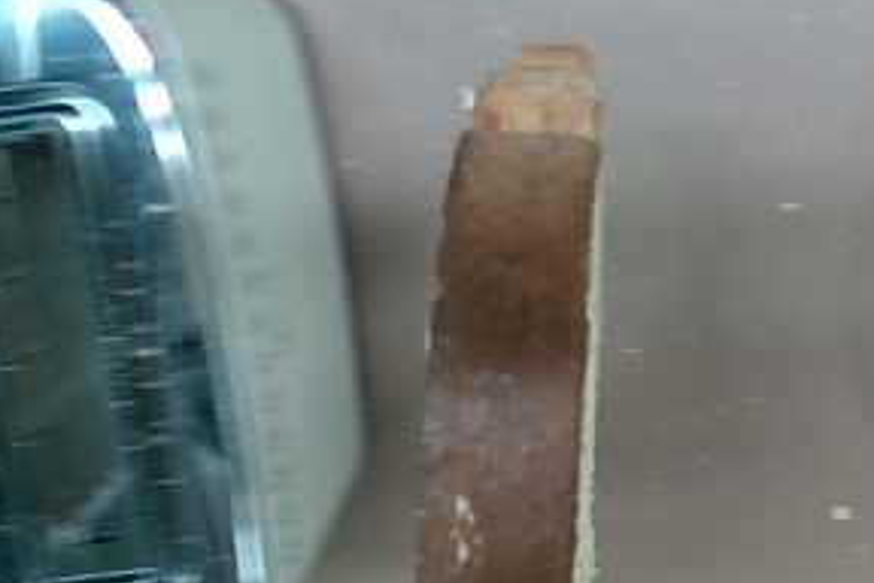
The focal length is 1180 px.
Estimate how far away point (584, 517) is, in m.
0.16
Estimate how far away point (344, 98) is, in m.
0.51
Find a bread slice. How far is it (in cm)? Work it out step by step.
Pixel: (505, 557)
Endpoints: (427, 384), (594, 388)
Size in the image = sqrt((594 - 427)^2 + (388 - 384)^2) = 167 px
Real size: about 2.1 cm
Depth = focal length * real size / size in the image = 1180 * 2.1 / 167 = 14.8 cm
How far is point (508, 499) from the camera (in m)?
0.14
